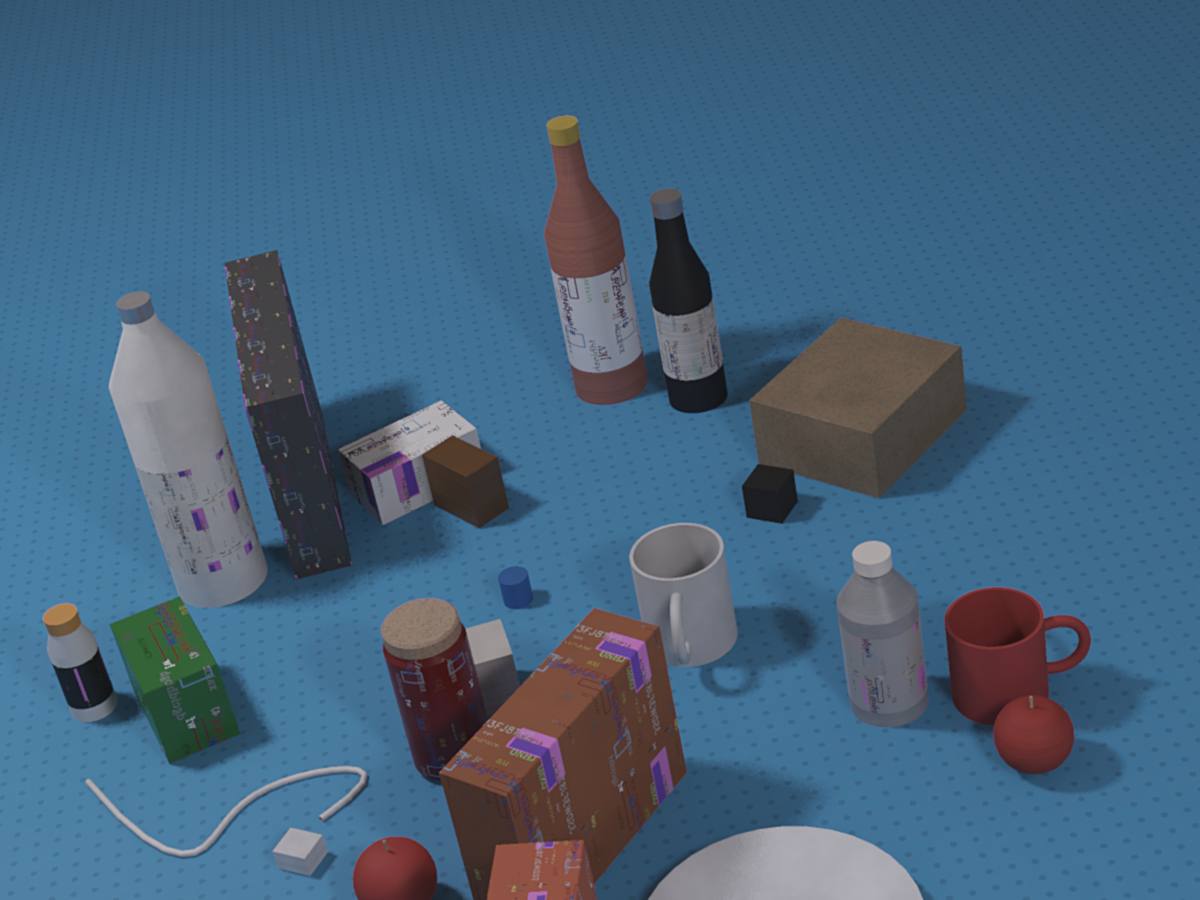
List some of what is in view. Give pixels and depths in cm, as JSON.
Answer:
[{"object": "box", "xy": [859, 406], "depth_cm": 209.0}]

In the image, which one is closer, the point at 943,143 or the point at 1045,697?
the point at 1045,697

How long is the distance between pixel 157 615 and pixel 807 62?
50.89 inches

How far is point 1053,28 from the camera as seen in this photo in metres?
2.861

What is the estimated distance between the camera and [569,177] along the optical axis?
7.157 feet

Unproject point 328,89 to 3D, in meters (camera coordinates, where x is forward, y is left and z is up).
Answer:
(3.072, 0.369, 0.491)

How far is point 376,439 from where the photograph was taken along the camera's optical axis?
2.212 meters

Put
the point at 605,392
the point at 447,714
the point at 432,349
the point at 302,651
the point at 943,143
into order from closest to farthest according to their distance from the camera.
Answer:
the point at 447,714, the point at 302,651, the point at 605,392, the point at 432,349, the point at 943,143

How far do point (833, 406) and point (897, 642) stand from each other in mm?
367

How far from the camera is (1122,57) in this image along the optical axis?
276.2 cm

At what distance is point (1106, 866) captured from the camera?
166.9 cm

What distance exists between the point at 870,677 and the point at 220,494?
63.7 cm

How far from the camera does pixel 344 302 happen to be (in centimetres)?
257.0

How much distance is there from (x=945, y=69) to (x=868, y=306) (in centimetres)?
56.3

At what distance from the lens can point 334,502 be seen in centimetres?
209.9

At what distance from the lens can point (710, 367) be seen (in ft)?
7.342

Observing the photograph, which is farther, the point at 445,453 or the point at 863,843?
the point at 445,453

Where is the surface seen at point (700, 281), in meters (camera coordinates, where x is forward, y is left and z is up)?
(2.190, -0.097, 0.163)
